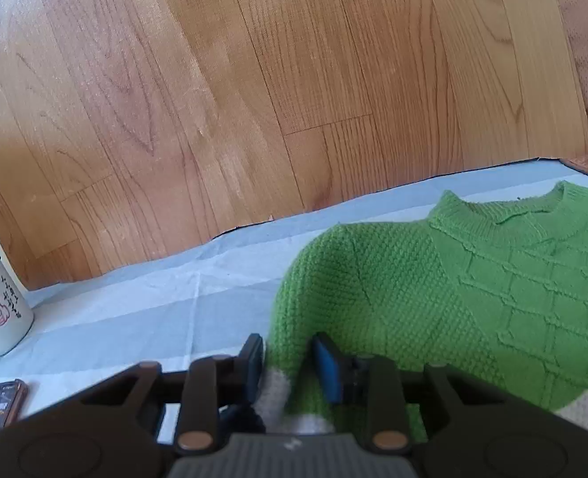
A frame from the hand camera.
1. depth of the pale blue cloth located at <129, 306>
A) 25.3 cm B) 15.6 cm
A)
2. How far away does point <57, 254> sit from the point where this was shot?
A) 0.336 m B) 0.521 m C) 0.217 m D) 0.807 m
A)
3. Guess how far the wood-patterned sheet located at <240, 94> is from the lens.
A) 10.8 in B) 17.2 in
A)
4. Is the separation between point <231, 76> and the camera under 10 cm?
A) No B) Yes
A)
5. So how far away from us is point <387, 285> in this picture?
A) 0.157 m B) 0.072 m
A)
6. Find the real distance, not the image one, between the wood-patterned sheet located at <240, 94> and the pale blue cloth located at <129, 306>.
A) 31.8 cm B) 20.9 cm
B)
